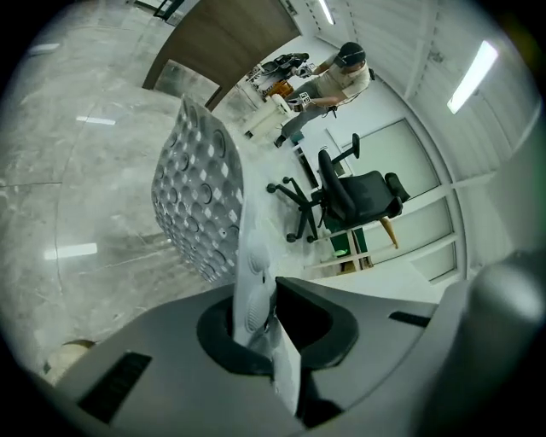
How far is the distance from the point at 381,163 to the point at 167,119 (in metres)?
3.08

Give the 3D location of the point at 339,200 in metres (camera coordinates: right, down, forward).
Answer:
(0.381, -0.097, 0.667)

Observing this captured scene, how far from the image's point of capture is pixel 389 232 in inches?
25.76

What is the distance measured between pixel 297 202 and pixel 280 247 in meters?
0.41

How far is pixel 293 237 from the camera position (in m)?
0.86

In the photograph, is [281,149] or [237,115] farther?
[281,149]

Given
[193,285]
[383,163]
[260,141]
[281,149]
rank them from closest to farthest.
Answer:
[193,285] → [260,141] → [281,149] → [383,163]

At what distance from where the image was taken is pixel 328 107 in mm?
1089

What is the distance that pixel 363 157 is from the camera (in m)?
2.09

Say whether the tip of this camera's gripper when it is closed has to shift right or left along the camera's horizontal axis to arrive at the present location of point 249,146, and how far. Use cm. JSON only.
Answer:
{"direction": "left", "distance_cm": 18.3}

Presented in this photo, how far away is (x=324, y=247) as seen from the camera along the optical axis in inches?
61.15

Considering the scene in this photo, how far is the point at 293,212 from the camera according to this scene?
1.12 m

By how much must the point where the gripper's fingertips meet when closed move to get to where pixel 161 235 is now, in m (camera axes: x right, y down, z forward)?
(-0.339, 0.000, 0.209)

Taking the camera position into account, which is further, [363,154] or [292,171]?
[363,154]

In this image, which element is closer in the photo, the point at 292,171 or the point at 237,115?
the point at 237,115

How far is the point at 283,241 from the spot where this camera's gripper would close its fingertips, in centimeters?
74.1

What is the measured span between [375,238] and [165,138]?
10.359ft

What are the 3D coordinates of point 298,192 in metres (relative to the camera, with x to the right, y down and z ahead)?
(0.237, -0.224, 1.125)

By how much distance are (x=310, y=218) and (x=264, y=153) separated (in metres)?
0.73

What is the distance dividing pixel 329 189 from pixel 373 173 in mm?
823

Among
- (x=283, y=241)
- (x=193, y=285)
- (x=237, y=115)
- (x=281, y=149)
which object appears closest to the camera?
(x=193, y=285)

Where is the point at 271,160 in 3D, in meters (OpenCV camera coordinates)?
(0.002, -0.566, 1.206)

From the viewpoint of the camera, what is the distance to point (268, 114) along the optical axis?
0.81 meters

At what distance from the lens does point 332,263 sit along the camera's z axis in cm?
85.4

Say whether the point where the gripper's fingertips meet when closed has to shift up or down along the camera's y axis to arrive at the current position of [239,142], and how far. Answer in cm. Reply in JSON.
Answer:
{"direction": "up", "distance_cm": 59.1}

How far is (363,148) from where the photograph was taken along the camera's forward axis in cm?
206.4

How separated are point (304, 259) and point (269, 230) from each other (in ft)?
1.45
